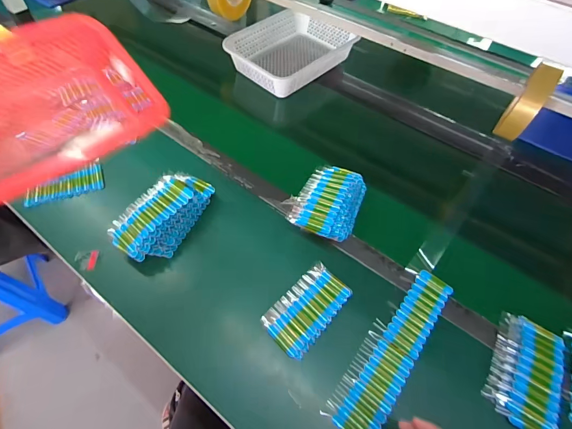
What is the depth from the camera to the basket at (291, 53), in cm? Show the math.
Edges: (222, 47), (359, 37)
Physical size across the view ≈ 41.6 cm
Size in the image = √((359 - 222)² + (47 - 37)²) = 137 px
Focal length ≈ 320 px
Depth = focal length · physical size / size in the image = 320 · 41.6 / 137 = 97.2 cm
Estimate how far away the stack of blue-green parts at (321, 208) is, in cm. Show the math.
Edges: (336, 166), (313, 233)
Physical size across the view ≈ 14.5 cm
Size in the image = √((336 - 313)² + (233 - 166)²) = 71 px
Depth = focal length · physical size / size in the image = 320 · 14.5 / 71 = 65.4 cm
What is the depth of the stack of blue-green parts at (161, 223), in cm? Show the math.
Edges: (191, 175), (132, 259)
Physical size across the view ≈ 20.0 cm
Size in the image = √((191 - 132)² + (259 - 175)²) = 103 px
Depth = focal length · physical size / size in the image = 320 · 20.0 / 103 = 62.1 cm
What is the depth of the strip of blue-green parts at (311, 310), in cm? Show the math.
Edges: (337, 278), (276, 342)
Physical size across the view ≈ 15.4 cm
Size in the image = √((337 - 276)² + (342 - 278)²) = 88 px
Depth = focal length · physical size / size in the image = 320 · 15.4 / 88 = 56.0 cm
